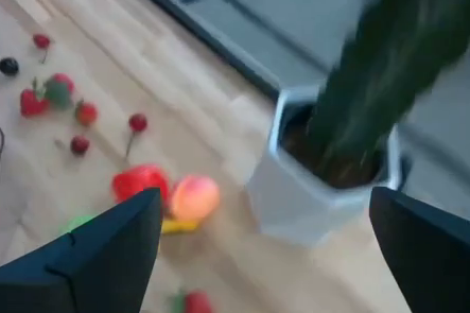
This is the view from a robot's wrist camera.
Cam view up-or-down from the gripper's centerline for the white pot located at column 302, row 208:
down
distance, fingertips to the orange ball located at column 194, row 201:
29.1 cm
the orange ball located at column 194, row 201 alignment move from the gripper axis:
left: 6.6 cm and down: 14.4 cm
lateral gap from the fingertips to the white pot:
right: 4.6 cm
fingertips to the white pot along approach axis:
19.3 cm
